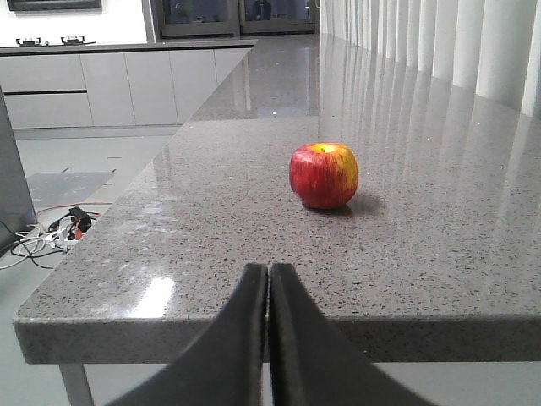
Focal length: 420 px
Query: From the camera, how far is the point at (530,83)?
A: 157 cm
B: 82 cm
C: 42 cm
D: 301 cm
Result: B: 82 cm
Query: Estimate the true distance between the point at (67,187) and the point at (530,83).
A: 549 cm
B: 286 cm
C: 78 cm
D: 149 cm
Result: B: 286 cm
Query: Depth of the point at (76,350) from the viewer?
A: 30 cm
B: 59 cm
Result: A: 30 cm
